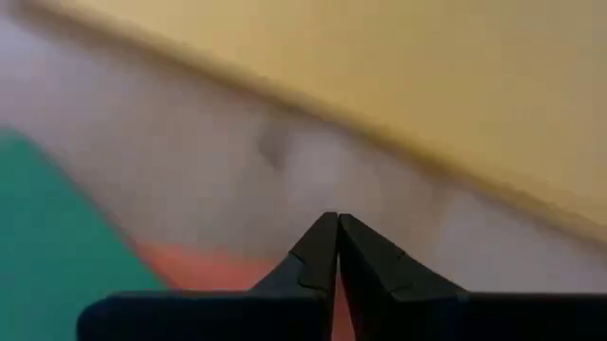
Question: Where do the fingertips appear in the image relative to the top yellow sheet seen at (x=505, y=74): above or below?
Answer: below

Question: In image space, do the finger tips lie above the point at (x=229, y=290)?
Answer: yes

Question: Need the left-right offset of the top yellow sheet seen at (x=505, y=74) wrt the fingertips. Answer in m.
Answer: right by 0.069 m

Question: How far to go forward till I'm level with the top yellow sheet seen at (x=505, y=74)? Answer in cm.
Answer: 3.1 cm

